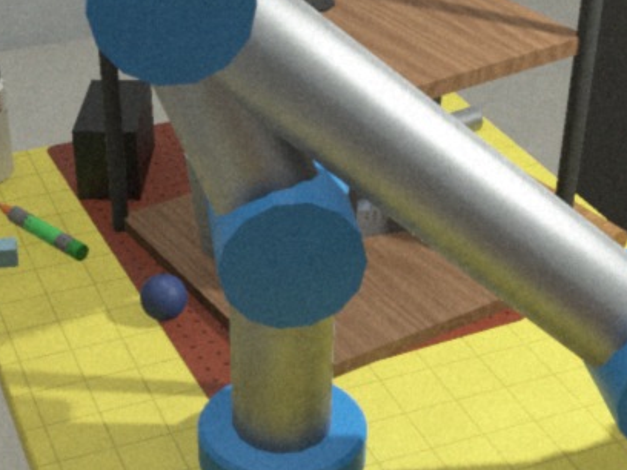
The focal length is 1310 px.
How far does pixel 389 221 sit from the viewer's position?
46.91 inches

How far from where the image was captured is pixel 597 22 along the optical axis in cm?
101.1

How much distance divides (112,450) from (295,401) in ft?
0.53

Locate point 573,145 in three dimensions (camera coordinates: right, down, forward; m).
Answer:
(0.207, -0.071, 1.065)

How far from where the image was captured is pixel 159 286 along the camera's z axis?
107.8cm

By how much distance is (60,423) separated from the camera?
98.6 cm

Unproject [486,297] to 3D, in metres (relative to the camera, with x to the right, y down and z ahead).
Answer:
(0.145, 0.053, 1.114)

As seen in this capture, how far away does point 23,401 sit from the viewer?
1.01 metres

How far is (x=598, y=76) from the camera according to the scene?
1.60 metres

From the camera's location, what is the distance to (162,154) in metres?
1.35

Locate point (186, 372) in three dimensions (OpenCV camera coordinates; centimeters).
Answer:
(-10.1, 11.0, 104.3)

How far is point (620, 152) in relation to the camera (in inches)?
62.57

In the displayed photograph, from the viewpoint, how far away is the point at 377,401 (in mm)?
1016
